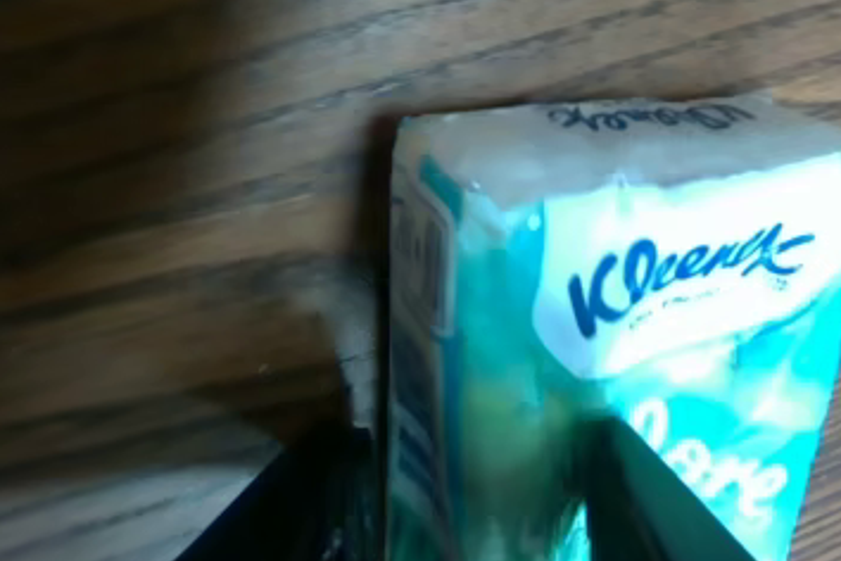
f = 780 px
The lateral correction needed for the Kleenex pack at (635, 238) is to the right.
